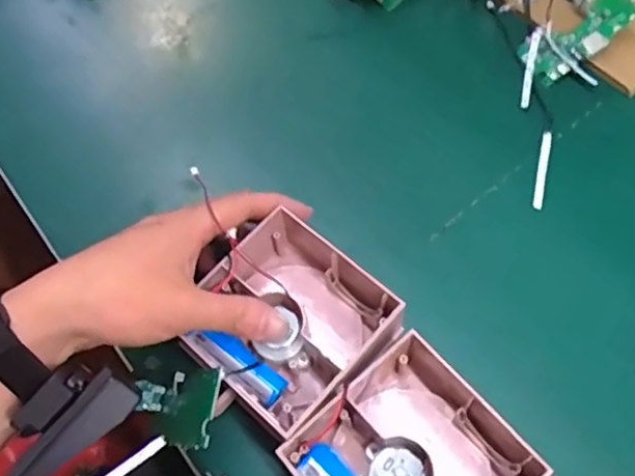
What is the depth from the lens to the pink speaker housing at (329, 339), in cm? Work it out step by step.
Edge pixels: (368, 272), (240, 401)
Actual size across the view ~ 11.0 cm
Size in pixels = sqrt((368 - 240)**2 + (401 - 272)**2) = 182 px
Focal length ~ 650 px
Distance = focal length * actual size / size in pixels = 650 * 11.0 / 182 = 39.3 cm
